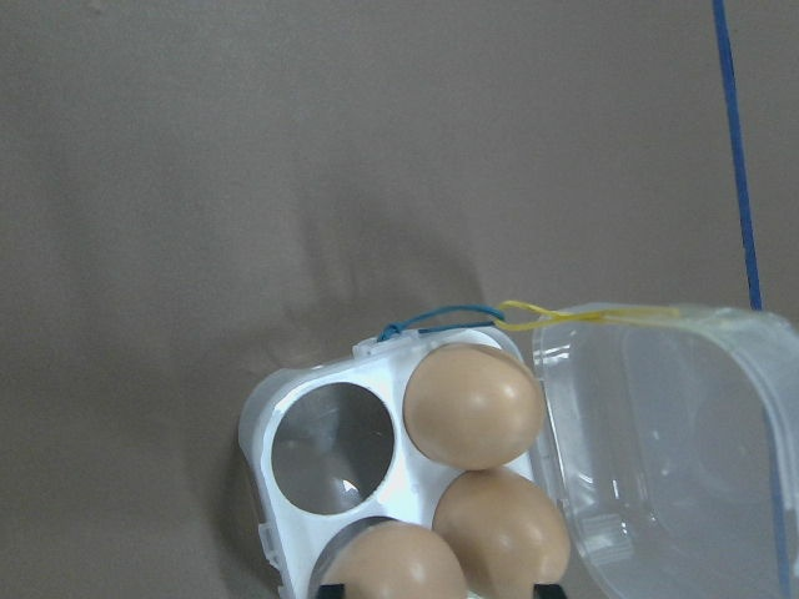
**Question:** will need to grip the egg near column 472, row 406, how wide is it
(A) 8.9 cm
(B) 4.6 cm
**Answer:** (B)

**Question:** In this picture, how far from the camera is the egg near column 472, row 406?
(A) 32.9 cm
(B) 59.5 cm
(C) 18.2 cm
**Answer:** (C)

